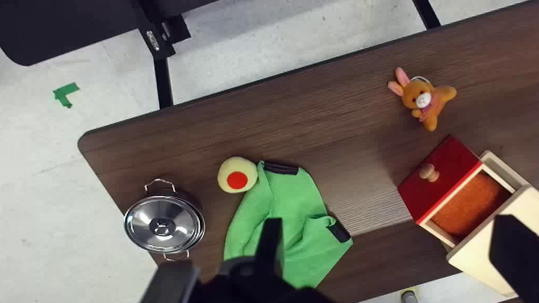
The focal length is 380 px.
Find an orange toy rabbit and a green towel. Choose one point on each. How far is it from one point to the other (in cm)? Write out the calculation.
Orange toy rabbit: at (426, 100), depth ≈ 48.5 cm
Green towel: at (297, 205), depth ≈ 58.4 cm
Offset across the image ≈ 22.0 cm
Depth offset = 58.4 − 48.5 = 9.9 cm
Straight-line distance = √(offset across the image² + depth offset²) = √(22.0² + 9.9²) = 24.1 cm
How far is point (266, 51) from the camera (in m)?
1.182
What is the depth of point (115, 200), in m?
0.543
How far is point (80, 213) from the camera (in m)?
1.378
